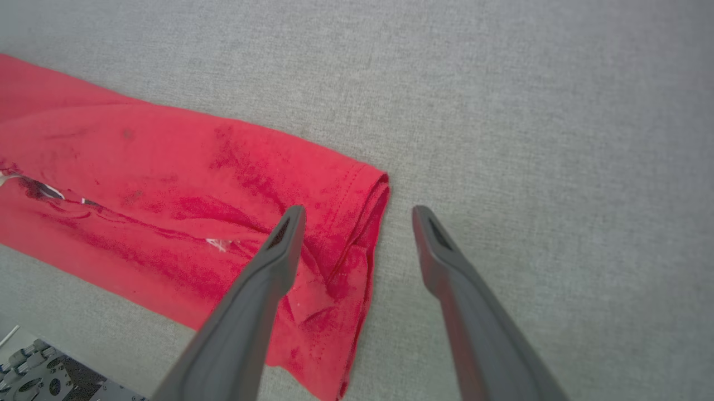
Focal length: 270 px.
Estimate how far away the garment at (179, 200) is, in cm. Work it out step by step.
True size: about 13.3 cm
Edge pixels: (148, 309), (204, 114)
Size in the image = sqrt((204 - 148)^2 + (309 - 114)^2) = 203 px
Depth = focal length * true size / size in the image = 270 * 13.3 / 203 = 17.7 cm
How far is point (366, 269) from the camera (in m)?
0.154
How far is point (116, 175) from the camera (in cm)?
18.1
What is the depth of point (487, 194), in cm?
15.5
